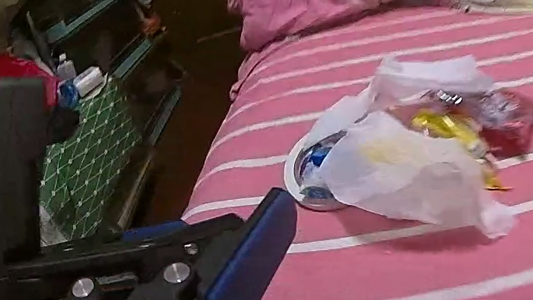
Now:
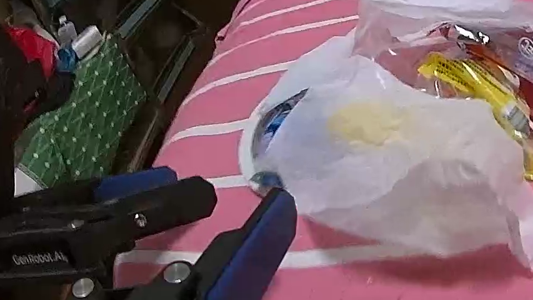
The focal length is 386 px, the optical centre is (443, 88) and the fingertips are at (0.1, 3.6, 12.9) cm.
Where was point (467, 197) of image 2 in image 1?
[454, 184]
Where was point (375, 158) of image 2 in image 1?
[393, 171]
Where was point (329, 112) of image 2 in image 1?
[361, 145]
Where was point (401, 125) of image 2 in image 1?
[408, 152]
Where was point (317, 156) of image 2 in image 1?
[354, 173]
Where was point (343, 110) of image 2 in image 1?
[370, 144]
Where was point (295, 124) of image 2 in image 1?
[337, 153]
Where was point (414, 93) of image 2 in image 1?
[413, 133]
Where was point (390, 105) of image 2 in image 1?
[400, 140]
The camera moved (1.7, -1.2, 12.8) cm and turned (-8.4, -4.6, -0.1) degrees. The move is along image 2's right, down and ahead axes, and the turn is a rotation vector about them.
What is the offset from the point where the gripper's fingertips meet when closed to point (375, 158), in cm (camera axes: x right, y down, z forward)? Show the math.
Match in image 1: (393, 171)
Lens distortion: small
Corrected for the turn = (393, 171) rotated by (8.4, 4.6, 0.1) degrees = (425, 113)
Parallax in x = 425 − 375 = 50 px
Pixels from centre = 425 − 443 = -18 px
Depth = (focal length × move right − pixels from centre × move ahead) ÷ parallax = (386 × 1.7 − (-18) × 12.8) ÷ 50 = (656.2 − (-230.4)) ÷ 50 = 886.6 ÷ 50 = 17.7 cm
Right of the camera = (x − centre x) × depth ÷ focal length = (375 − 443) × 17.7 ÷ 386 = -3.1 cm
Down from the camera = (y − centre y) × depth ÷ focal length = (158 − 88) × 17.7 ÷ 386 = 3.2 cm
From the fingertips = (right, down, depth) − fingertips = (-3.1, 3.2, 17.7) − (0.1, 3.6, 12.9) = (-3.2, -0.4, 4.8) cm
Is that point where the fingertips would close? no
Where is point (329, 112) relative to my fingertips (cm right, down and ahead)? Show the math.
Match in image 1: (361, 145)
Lens distortion: small
Corrected for the turn = (361, 145) rotated by (8.4, 4.6, 0.1) degrees = (394, 87)
Parallax in x = 394 − 329 = 65 px
Pixels from centre = 394 − 443 = -49 px
Depth = (focal length × move right − pixels from centre × move ahead) ÷ parallax = (386 × 1.7 − (-49) × 12.8) ÷ 65 = (656.2 − (-627.2)) ÷ 65 = 1283.4 ÷ 65 = 19.7 cm
Right of the camera ≈ -6.0 cm
Down from the camera ≈ 1.3 cm
From the fingertips = (right, down, depth) − fingertips = (-6.0, 1.3, 19.7) − (0.1, 3.6, 12.9) = (-6.1, -2.3, 6.8) cm
Is that point where the fingertips would close? no
